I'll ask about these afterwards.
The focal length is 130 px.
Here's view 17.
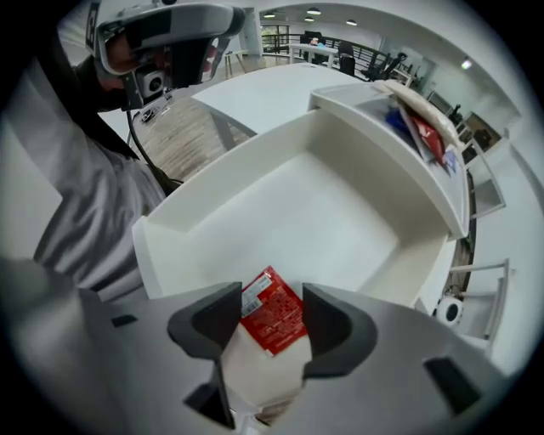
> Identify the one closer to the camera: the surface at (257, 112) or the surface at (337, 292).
The surface at (337, 292).
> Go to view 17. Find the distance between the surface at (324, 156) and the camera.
13.5 centimeters.
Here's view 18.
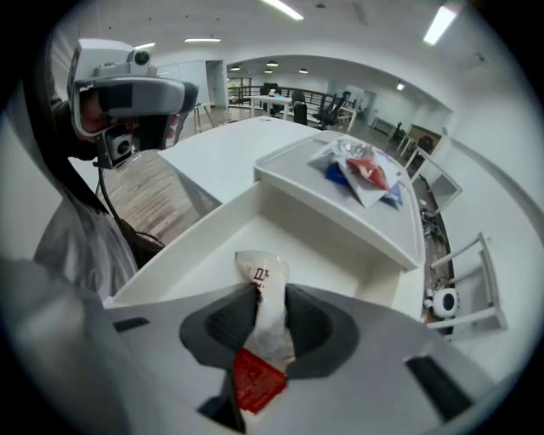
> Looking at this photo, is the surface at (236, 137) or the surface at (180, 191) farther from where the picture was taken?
The surface at (180, 191).
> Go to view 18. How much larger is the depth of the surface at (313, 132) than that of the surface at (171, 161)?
19.3 centimeters.
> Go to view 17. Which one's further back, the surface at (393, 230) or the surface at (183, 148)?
The surface at (183, 148).
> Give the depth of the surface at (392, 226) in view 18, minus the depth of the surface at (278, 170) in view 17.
-4.5 centimeters.
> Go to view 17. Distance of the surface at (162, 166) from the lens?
118.1 centimeters.
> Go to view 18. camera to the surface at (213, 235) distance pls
11.9 centimeters.
